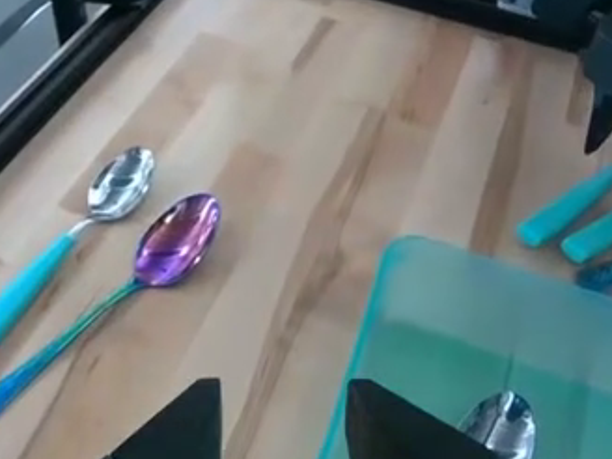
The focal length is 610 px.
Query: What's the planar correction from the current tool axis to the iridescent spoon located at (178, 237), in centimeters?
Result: Go 4.4 centimeters left and 3.7 centimeters down.
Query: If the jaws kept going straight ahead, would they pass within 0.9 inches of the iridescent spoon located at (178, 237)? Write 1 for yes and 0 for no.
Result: 0
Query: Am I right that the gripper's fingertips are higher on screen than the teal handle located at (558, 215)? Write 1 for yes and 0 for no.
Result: 0.
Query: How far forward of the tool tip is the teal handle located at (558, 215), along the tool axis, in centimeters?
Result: It's 30.8 centimeters.
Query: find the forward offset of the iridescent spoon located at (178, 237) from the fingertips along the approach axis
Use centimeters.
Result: 26.5 centimeters from the fingertips.
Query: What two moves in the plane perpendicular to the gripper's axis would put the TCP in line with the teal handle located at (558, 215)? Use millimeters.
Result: Shift 212 millimeters right and 31 millimeters down.
